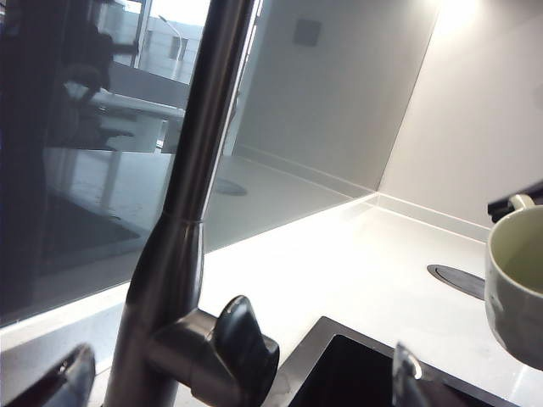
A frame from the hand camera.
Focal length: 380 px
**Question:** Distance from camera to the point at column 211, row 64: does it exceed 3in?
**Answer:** Yep

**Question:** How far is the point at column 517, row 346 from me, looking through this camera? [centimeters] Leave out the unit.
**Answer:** 28.2

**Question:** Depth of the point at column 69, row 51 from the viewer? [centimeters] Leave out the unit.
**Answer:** 21.7

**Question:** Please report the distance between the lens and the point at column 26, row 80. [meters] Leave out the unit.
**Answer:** 0.201

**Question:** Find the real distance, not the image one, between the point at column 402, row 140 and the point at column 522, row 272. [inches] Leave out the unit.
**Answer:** 42.1

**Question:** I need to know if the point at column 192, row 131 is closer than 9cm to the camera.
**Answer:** Nope

